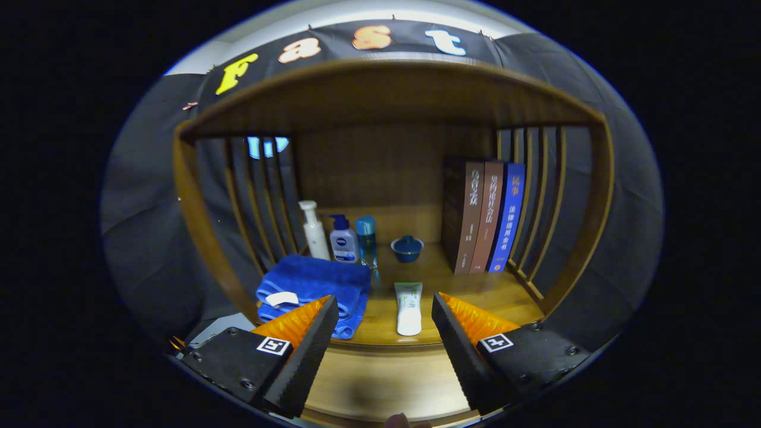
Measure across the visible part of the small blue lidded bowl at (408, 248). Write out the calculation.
Physical span ≈ 7.0 cm
Edge pixels: (395, 255), (422, 241)
Span in pixels = √((422 − 395)² + (255 − 241)²) = 30 px
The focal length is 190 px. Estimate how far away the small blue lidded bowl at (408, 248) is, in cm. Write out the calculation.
Distance = focal length × physical span / span in pixels = 190 × 7.0 / 30 = 44.3 cm
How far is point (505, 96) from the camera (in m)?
0.142
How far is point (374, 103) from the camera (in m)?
0.225
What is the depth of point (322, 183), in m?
0.474
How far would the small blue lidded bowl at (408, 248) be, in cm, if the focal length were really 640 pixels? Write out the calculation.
Distance = focal length × physical span / span in pixels = 640 × 7.0 / 30 = 149.3 cm
